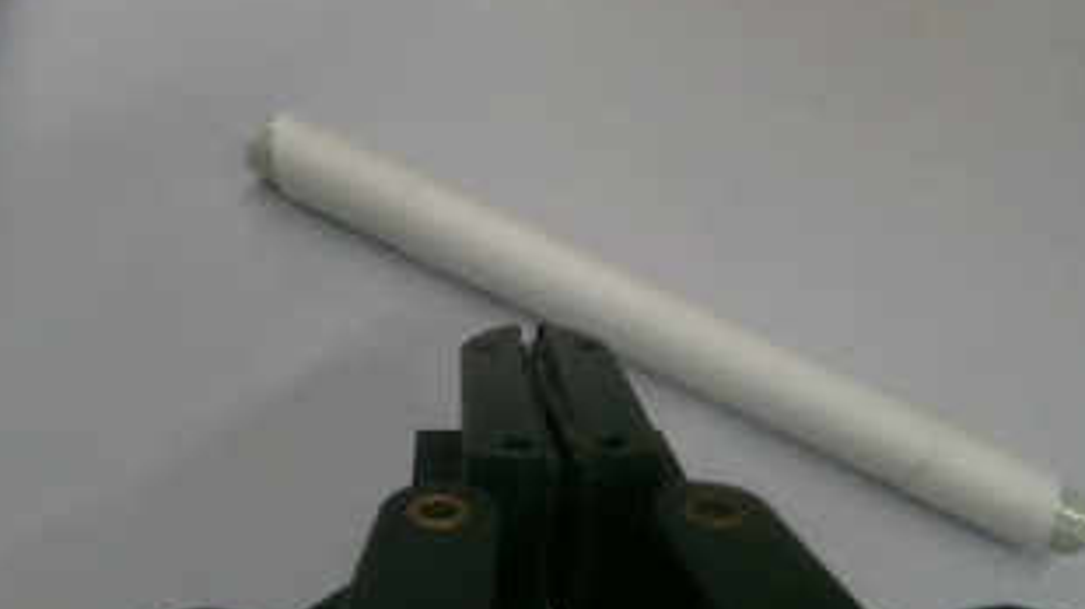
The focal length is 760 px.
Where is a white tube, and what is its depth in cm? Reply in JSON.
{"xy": [897, 442], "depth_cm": 12.2}
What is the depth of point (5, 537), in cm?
10.6
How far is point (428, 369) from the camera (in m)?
0.124
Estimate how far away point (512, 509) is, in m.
0.074
